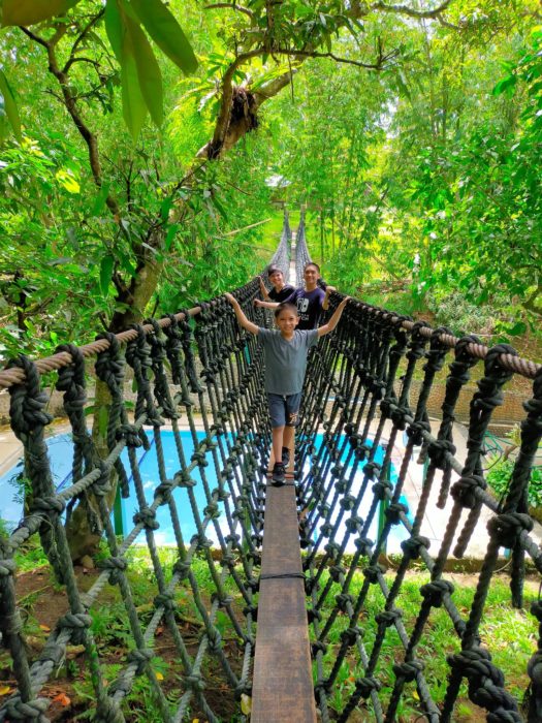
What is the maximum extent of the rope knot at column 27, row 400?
0.18 meters
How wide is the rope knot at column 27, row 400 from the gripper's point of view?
0.09 meters
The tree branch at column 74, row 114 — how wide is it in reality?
0.06 meters
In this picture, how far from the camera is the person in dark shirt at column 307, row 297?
4.65 meters
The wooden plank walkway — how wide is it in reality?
0.18 meters
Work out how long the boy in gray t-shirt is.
1.20 meters
